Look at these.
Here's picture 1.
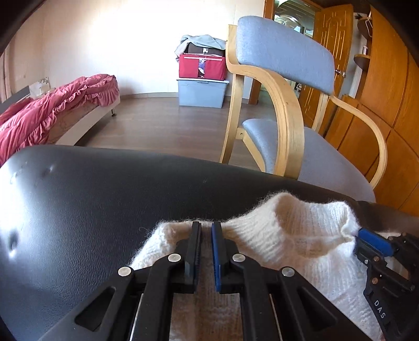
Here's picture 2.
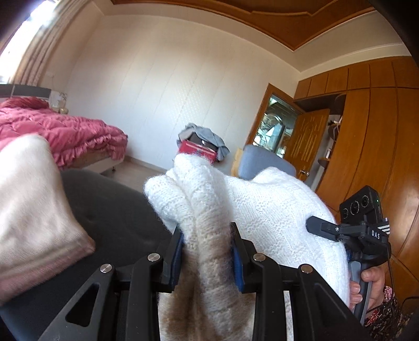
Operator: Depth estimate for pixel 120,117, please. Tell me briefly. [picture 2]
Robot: It's 2264 millimeters away.
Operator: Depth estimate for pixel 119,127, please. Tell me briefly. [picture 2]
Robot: Close to 2309 millimeters.
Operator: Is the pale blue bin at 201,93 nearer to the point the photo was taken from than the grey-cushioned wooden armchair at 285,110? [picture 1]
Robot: Nope
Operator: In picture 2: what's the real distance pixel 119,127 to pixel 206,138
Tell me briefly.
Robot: About 1506 millimeters apart.
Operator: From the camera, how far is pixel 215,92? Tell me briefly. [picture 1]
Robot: Pixel 215,92 sits about 1641 millimeters away.
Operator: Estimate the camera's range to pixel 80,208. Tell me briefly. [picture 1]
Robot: 136 millimeters, roughly.
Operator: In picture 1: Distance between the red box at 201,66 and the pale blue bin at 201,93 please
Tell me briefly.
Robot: It comes to 328 millimeters.
